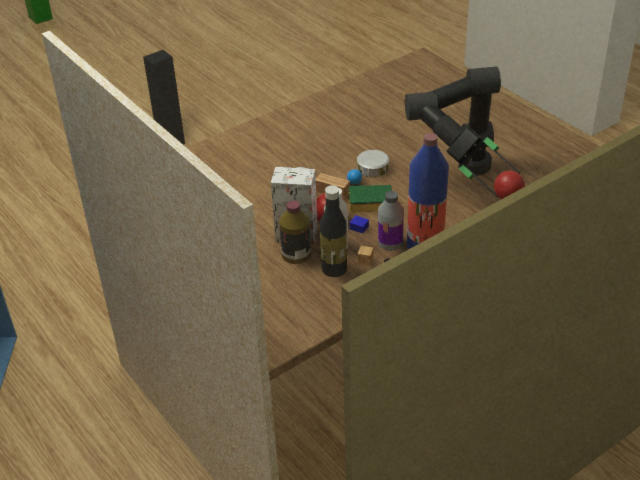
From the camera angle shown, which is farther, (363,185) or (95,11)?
(95,11)

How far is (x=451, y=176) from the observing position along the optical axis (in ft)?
8.290

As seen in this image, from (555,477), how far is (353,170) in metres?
0.958

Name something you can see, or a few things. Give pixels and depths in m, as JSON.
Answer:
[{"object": "box", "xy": [297, 191], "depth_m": 2.234}, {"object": "bottle", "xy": [295, 234], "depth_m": 2.222}]

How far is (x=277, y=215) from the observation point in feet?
7.507

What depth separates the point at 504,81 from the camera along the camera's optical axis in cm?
410.9

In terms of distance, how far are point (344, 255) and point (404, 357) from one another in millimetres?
498

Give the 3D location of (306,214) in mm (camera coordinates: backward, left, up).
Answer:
(-2274, 32, 60)

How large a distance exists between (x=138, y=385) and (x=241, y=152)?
0.789 metres

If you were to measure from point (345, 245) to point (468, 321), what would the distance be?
451 millimetres

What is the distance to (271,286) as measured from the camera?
7.293ft

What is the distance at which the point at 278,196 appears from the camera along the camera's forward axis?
2.251 m

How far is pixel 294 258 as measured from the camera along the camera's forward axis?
2.269m

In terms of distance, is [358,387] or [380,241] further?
[380,241]

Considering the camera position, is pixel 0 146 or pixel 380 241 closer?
pixel 380 241

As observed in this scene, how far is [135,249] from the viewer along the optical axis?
2345mm

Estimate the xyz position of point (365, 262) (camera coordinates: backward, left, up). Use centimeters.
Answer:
(-226.6, -10.7, -5.3)

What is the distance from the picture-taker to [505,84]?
411.2 centimetres
